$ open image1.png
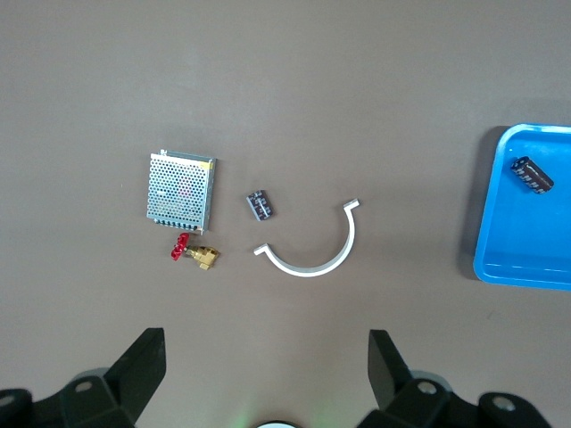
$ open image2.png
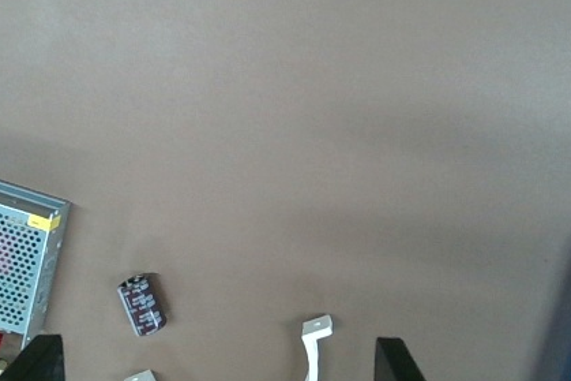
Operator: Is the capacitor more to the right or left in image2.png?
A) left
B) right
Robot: A
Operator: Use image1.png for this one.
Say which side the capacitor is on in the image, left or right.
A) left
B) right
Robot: B
